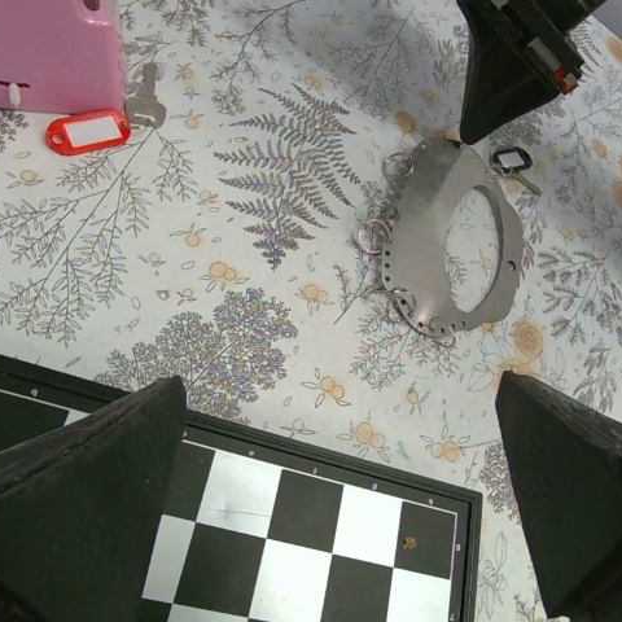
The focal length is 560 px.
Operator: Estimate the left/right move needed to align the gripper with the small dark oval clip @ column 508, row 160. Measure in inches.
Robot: 5.5 inches to the right
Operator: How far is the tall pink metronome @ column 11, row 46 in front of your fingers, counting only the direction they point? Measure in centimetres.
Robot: 21.4 centimetres
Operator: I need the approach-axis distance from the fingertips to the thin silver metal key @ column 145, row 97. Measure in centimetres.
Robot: 26.1 centimetres
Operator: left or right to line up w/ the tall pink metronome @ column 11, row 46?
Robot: left
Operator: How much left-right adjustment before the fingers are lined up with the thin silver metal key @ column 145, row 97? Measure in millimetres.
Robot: 131 millimetres to the left
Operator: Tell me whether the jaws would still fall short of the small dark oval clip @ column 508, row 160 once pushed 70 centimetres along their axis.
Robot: no
